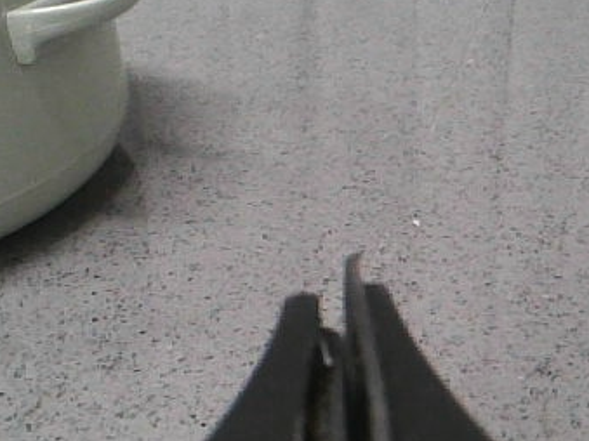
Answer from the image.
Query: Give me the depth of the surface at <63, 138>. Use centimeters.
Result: 41.1 centimeters, roughly.
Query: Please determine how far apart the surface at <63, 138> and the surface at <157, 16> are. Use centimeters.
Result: About 29.1 centimeters.
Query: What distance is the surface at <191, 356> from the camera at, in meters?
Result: Roughly 0.365 meters from the viewpoint.
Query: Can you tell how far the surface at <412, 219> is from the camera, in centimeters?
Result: 43.5 centimeters from the camera.
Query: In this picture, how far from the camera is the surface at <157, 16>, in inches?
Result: 26.5 inches.
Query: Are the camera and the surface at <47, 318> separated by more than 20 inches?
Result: no
